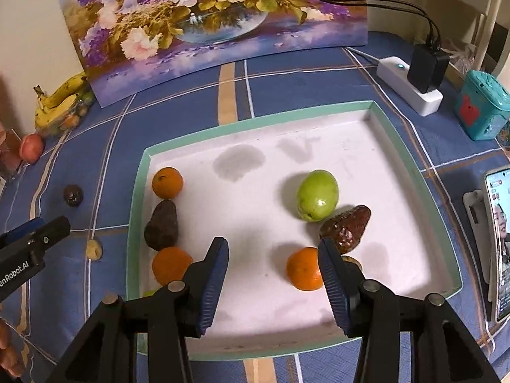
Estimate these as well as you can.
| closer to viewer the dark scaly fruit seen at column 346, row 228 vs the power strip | The dark scaly fruit. |
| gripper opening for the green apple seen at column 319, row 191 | 3.5 centimeters. |
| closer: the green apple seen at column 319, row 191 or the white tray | The green apple. |
